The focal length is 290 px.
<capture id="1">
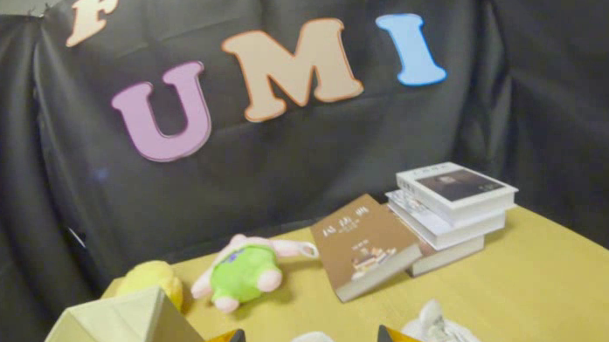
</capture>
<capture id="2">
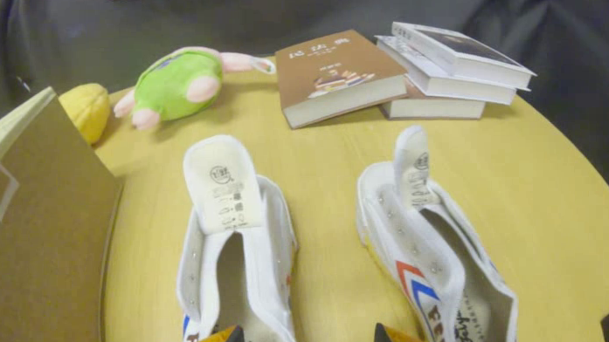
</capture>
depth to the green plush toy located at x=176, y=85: 35.0cm
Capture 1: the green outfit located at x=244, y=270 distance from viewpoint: 45.3cm
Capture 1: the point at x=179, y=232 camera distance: 86.2cm
